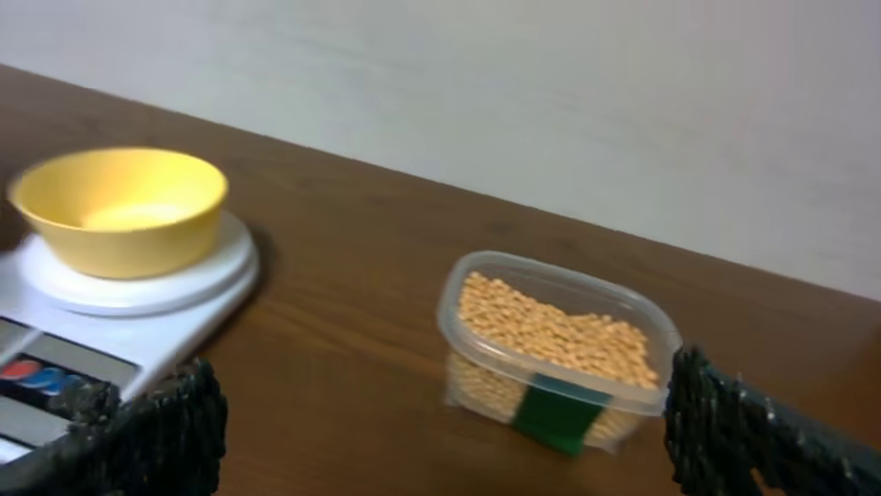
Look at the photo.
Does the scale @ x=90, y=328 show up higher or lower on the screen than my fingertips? higher
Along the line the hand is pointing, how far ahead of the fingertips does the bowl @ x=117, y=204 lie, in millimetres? 246
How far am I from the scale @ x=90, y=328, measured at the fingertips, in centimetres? 27.4
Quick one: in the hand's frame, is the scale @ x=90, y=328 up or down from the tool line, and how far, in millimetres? down: 87
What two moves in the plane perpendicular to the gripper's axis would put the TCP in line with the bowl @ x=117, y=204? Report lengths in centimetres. left: 24.4 and down: 4.0
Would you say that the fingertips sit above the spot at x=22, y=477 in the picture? yes
